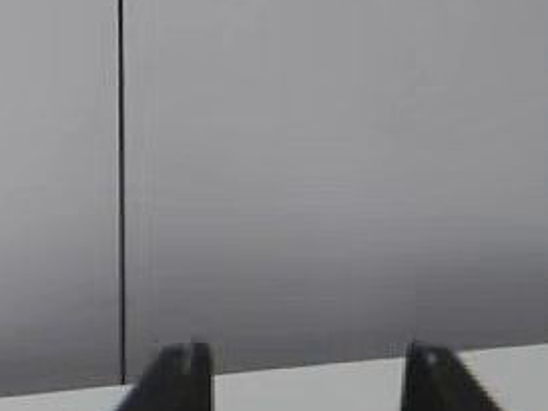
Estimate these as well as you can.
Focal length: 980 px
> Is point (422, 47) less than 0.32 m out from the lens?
nope
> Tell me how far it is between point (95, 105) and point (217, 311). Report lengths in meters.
0.170
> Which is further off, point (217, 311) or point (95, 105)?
point (217, 311)
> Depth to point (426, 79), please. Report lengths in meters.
0.616
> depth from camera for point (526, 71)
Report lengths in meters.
0.628
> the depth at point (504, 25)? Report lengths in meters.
0.609
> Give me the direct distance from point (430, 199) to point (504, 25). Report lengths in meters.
0.126
